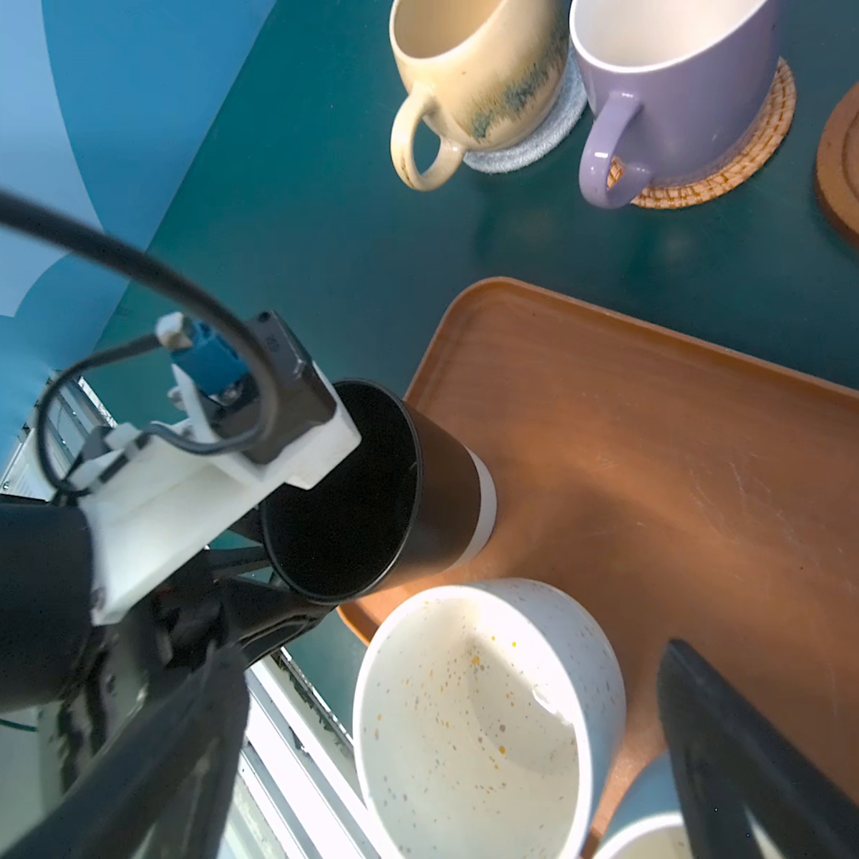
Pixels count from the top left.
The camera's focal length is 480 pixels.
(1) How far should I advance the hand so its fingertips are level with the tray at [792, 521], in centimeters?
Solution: 10.2 cm along the approach axis.
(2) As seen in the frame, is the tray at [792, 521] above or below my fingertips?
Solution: In the frame, the tray at [792, 521] is above the fingertips.
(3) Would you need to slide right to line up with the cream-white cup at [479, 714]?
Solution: yes
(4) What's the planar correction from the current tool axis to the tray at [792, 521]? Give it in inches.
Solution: The in-plane displacement from the gripper axis to the tray at [792, 521] amounts to 6.1 in to the right and 2.1 in down.
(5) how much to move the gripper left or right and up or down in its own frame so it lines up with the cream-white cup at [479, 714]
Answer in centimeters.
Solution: You'd move 2.1 cm to the right and 15.2 cm down.
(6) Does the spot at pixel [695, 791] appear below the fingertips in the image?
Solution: Yes.
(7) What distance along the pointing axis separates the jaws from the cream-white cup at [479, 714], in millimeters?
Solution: It's 85 mm.
